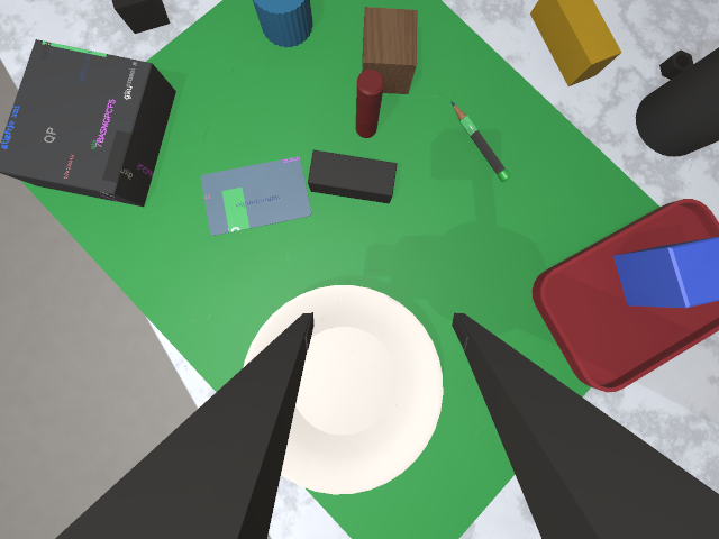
Is the tray at x=602, y=312 leftwards compared to the claw? True or false?
Answer: false
Is the card at x=255, y=195 leftwards compared to the claw? True or false?
Answer: true
Is the block at x=391, y=46 leftwards compared to the claw? True or false?
Answer: false
Is the pencil at x=482, y=144 leftwards compared to the claw? True or false?
Answer: false
Is the plate at x=357, y=390 leftwards compared to the claw? True or false?
Answer: true
Is the block at x=671, y=274 leftwards compared to the claw? True or false?
Answer: false
i need the depth for the block at x=671, y=274
Tell me briefly.
Answer: The range from the camera to the block at x=671, y=274 is 7.8 inches.
